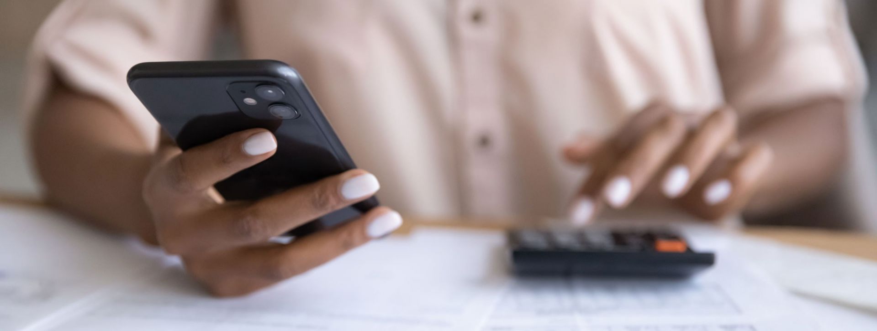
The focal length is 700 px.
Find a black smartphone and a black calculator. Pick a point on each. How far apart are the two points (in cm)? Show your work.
Black smartphone: pixel (242, 109), depth ≈ 34.4 cm
Black calculator: pixel (606, 253), depth ≈ 44.7 cm
Gap across the image ≈ 22.1 cm
Depth gap = 44.7 − 34.4 = 10.3 cm
Straight-line distance = √(gap across the image² + depth gap²) = √(22.1² + 10.3²) = 24.4 cm
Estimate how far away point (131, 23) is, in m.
0.65
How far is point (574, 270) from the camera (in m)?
0.45
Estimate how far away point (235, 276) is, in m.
0.42
